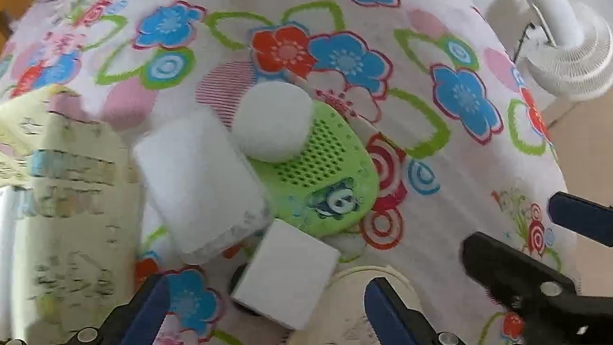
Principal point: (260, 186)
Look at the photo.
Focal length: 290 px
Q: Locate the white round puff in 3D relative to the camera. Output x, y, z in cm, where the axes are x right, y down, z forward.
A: (0.5, -4.6, 16.5)
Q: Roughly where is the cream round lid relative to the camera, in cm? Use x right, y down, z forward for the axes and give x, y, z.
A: (5.1, 7.6, 14.2)
